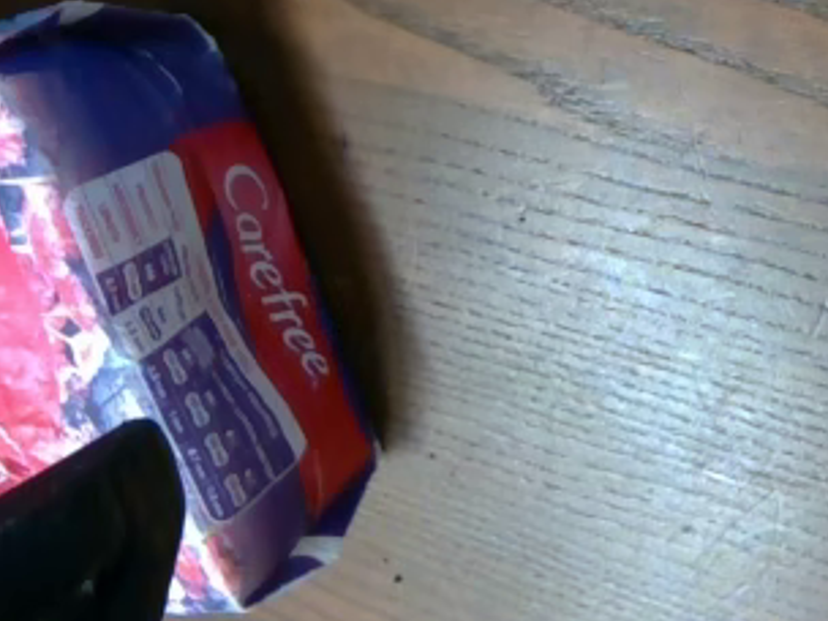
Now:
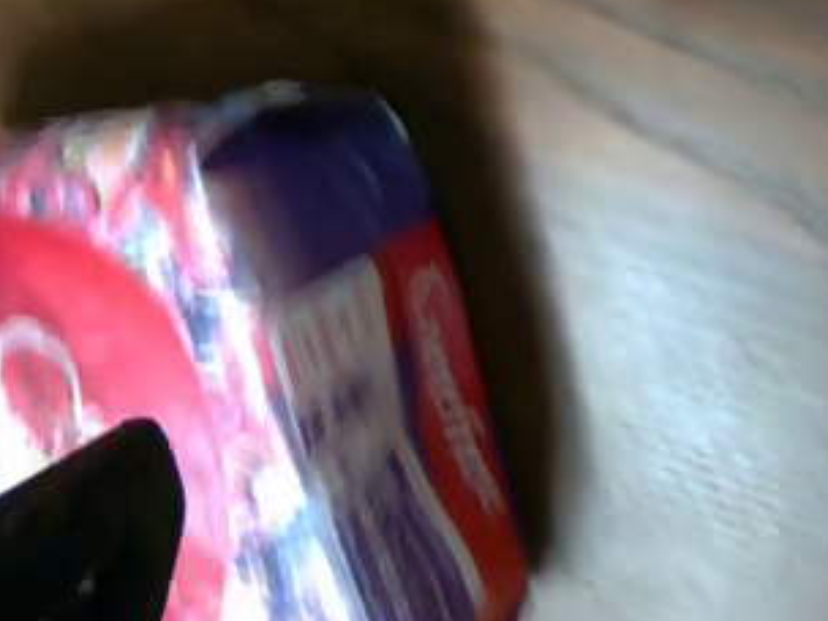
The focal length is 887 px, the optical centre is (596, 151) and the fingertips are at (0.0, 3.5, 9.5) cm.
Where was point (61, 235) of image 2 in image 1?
out of view
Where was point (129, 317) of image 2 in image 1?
out of view
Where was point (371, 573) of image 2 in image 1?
[184, 419]
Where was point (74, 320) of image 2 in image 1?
out of view
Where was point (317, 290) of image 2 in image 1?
[116, 176]
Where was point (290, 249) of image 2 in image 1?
[85, 139]
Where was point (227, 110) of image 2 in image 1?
[19, 21]
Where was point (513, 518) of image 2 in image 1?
[343, 386]
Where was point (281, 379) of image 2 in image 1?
[82, 251]
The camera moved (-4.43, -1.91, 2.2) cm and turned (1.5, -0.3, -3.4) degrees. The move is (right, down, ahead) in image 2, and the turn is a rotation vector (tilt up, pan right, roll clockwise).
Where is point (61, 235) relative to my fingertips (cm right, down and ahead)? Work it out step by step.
In image 1: out of view, so can't triangulate
Depth by eye: about 14.2 cm
Right of the camera = (x - centre x) * depth / focal length = (61 - 596) * 14.2 / 887 = -8.6 cm
Down from the camera = (y - centre y) * depth / focal length = (235 - 151) * 14.2 / 887 = 1.3 cm
From the fingertips = (right, down, depth) - fingertips = (-8.6, 1.3, 14.2) - (0.0, 3.5, 9.5) = (-8.6, -2.2, 4.7) cm
Between the fingers? no
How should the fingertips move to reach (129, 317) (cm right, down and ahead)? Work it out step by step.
In image 1: out of view, so can't triangulate
Depth by eye: about 14.0 cm
Right of the camera = (x - centre x) * depth / focal length = (129 - 596) * 14.0 / 887 = -7.4 cm
Down from the camera = (y - centre y) * depth / focal length = (317 - 151) * 14.0 / 887 = 2.6 cm
From the fingertips = (right, down, depth) - fingertips = (-7.4, 2.6, 14.0) - (0.0, 3.5, 9.5) = (-7.4, -0.9, 4.5) cm
Between the fingers? no
